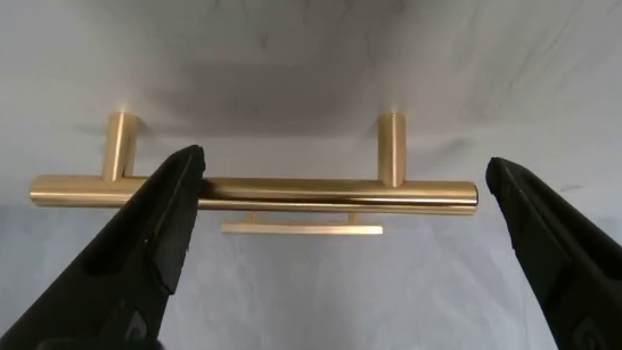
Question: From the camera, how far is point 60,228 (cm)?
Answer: 56.4 cm

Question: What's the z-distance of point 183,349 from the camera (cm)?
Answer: 53.8 cm

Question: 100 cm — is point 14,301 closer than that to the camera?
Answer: Yes

